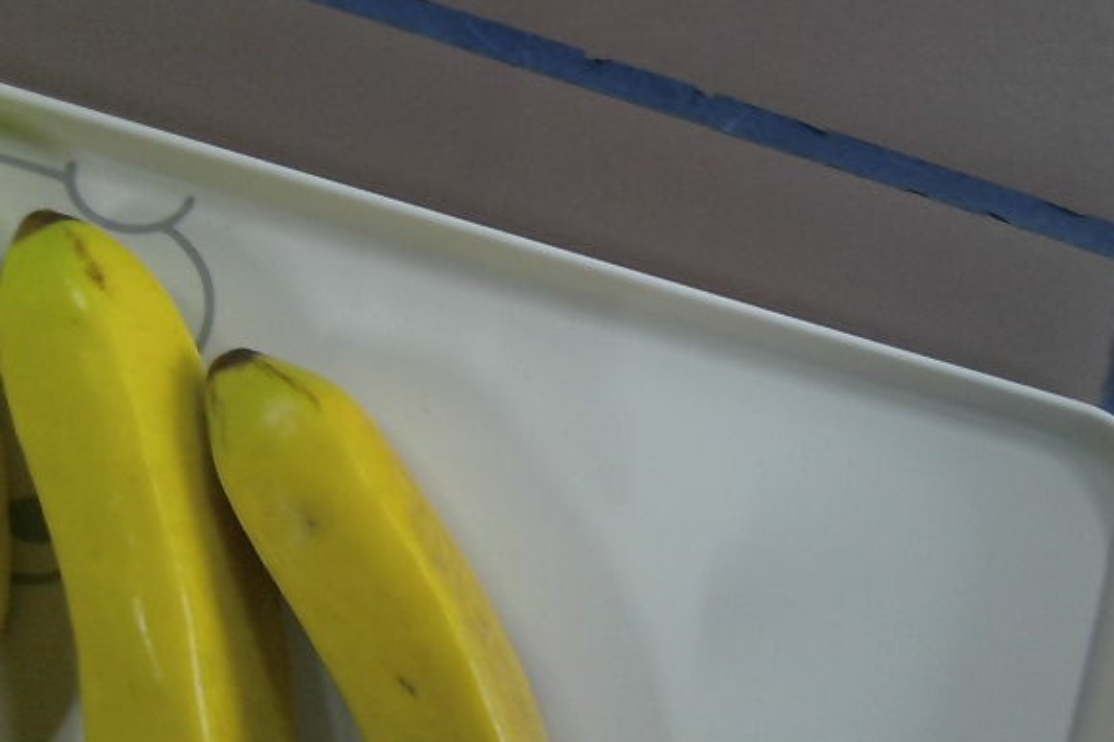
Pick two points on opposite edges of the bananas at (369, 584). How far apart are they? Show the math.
Real size ≈ 3.6 cm
Edge pixels: (299, 622), (453, 540)
Size in the image = sqrt((453 - 299)^2 + (622 - 540)^2) = 174 px
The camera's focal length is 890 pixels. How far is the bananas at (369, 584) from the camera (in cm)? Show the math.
Depth = focal length * real size / size in the image = 890 * 3.6 / 174 = 18.4 cm
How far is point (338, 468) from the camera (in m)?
0.18
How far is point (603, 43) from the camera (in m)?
0.24
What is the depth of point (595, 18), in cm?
23.7
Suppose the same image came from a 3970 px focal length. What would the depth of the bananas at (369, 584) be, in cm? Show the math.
Depth = focal length * real size / size in the image = 3970 * 3.6 / 174 = 82.1 cm
